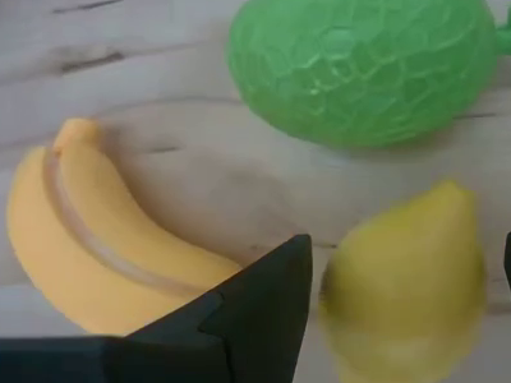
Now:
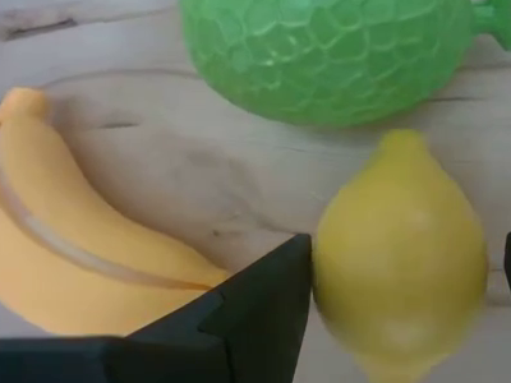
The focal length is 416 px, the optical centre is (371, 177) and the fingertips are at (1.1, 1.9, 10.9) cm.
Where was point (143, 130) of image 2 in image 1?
[187, 154]
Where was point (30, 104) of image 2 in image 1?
[84, 133]
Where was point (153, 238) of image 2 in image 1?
[196, 253]
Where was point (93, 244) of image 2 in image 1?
[146, 261]
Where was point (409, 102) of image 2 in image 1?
[439, 122]
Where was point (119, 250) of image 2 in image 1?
[165, 266]
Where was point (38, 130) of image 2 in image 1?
[92, 157]
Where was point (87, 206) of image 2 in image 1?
[139, 226]
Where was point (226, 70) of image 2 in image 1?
[273, 100]
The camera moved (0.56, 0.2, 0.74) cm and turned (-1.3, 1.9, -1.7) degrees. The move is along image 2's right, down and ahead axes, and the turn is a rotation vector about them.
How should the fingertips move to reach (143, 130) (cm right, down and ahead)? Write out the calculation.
Match in image 1: (187, 154)
Lens distortion: small
Corrected for the turn = (187, 154) rotated by (1.3, -1.9, 1.7) degrees = (171, 138)
Shift in x = 171 − 143 = 28 px
Pixels from centre = 171 − 371 = -200 px
Depth = (focal length × move right − pixels from centre × move ahead) / shift = (416 × 0.56 − (-200) × 0.74) / 28 = (232.96 − (-148)) / 28 = 380.96 / 28 = 13.6 cm
Right of the camera = (x − centre x) × depth / focal length = (143 − 371) × 13.6 / 416 = -7.5 cm
Down from the camera = (y − centre y) × depth / focal length = (130 − 177) × 13.6 / 416 = -1.5 cm
From the fingertips = (right, down, depth) − fingertips = (-7.5, -1.5, 13.6) − (1.1, 1.9, 10.9) = (-8.6, -3.4, 2.7) cm
If I closed now, would that point be between the fingertips? no
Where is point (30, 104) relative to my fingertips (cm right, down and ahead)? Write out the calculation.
Match in image 1: (84, 133)
Lens distortion: small
Corrected for the turn = (84, 133) rotated by (1.3, -1.9, 1.7) degrees = (64, 113)
Shift in x = 64 − 30 = 34 px
Pixels from centre = 64 − 371 = -307 px
Depth = (focal length × move right − pixels from centre × move ahead) / shift = (416 × 0.56 − (-307) × 0.74) / 34 = (232.96 − (-227.18)) / 34 = 460.14 / 34 = 13.5 cm
Right of the camera ≈ -11.3 cm
Down from the camera ≈ -2.4 cm
From the fingertips = (right, down, depth) − fingertips = (-11.3, -2.4, 13.5) − (1.1, 1.9, 10.9) = (-12.4, -4.3, 2.6) cm
If I closed now, would that point be between the fingertips? no
